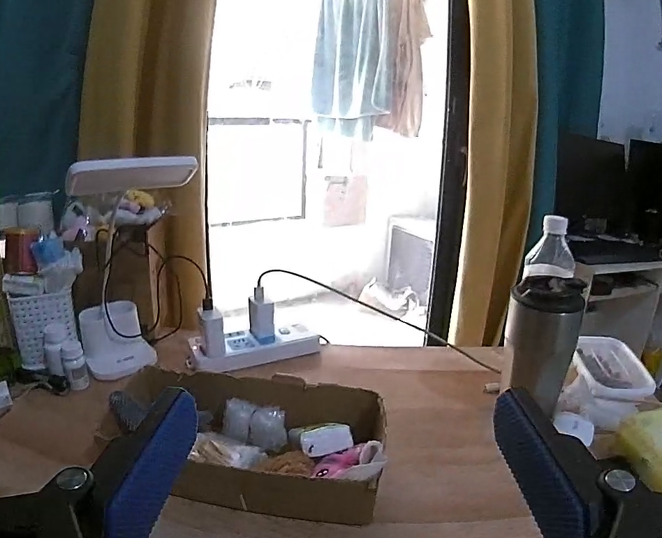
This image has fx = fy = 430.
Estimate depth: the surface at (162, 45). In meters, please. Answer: It's about 0.64 m away.
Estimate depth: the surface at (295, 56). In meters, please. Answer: It's about 1.82 m away.
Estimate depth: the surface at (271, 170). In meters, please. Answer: It's about 2.10 m away.
